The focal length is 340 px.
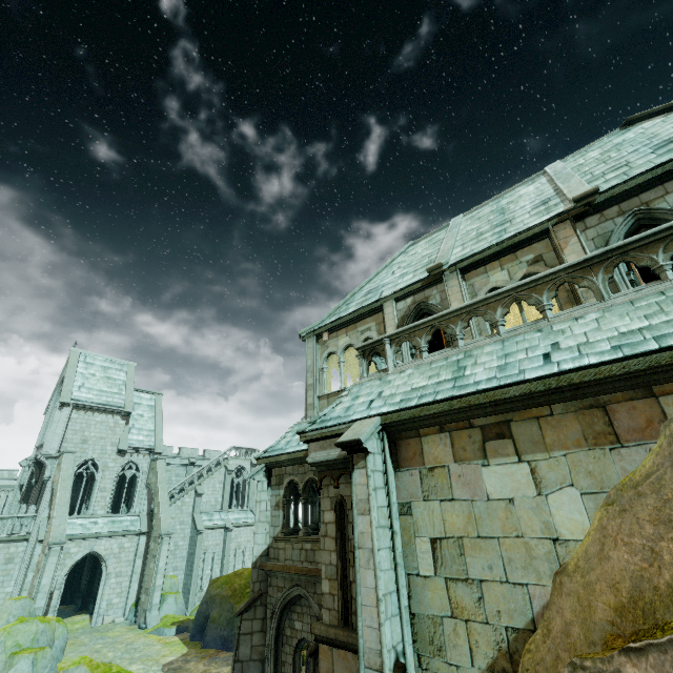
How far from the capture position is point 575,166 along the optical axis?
1302 centimetres

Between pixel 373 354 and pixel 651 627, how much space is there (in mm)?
7777

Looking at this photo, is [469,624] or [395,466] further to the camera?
[395,466]

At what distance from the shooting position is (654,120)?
39.5ft

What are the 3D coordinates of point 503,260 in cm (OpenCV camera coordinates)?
(535, -245, 1080)

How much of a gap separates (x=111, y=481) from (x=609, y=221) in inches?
1430

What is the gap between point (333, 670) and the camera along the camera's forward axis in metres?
6.91

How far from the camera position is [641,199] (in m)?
8.69

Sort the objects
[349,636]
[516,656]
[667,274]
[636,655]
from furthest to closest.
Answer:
[349,636]
[667,274]
[516,656]
[636,655]

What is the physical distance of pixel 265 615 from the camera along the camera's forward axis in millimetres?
11180

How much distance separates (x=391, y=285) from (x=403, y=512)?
9.89 meters

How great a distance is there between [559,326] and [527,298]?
1.15m

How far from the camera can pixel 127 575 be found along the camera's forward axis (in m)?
26.8

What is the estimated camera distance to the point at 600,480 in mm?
5129

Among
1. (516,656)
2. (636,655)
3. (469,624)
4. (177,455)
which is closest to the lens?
(636,655)

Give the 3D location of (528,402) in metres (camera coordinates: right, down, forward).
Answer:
(3.40, 1.17, 5.97)

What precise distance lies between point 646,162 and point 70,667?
92.1 ft

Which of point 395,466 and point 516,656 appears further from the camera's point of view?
point 395,466

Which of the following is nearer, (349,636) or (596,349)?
(596,349)

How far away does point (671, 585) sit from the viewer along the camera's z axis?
2805 millimetres

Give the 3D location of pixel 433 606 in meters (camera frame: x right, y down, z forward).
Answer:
(1.76, 4.88, 6.08)

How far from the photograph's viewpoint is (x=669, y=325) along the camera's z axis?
520cm

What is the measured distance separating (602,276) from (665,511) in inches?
206
